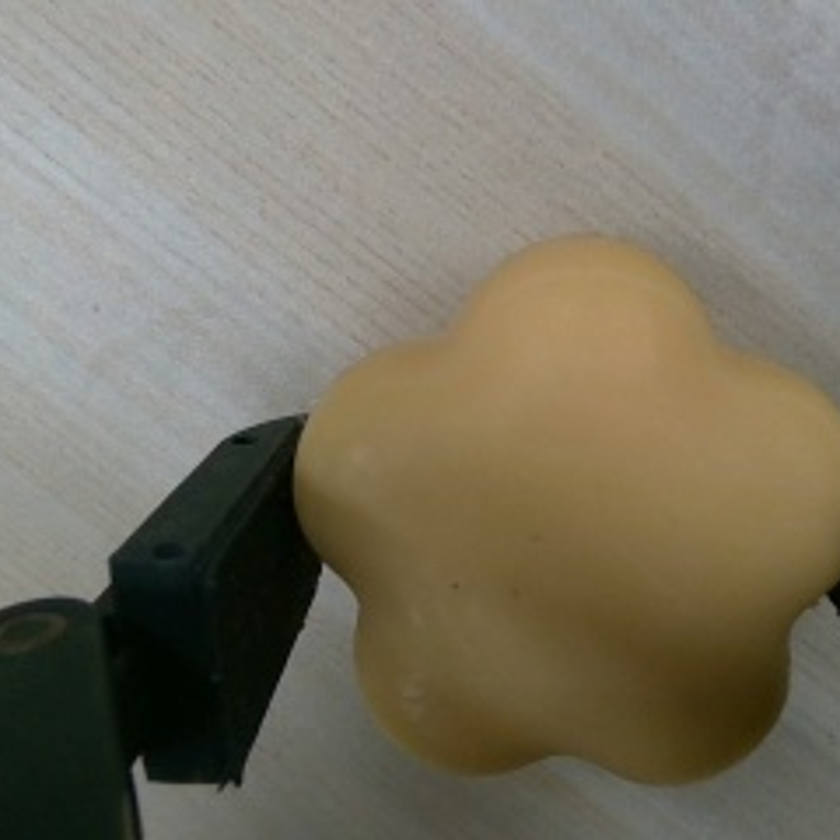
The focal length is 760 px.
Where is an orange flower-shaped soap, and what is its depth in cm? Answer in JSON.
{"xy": [586, 495], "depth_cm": 6.8}
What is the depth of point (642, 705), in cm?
7.3
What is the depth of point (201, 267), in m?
0.11
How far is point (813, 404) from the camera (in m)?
0.07
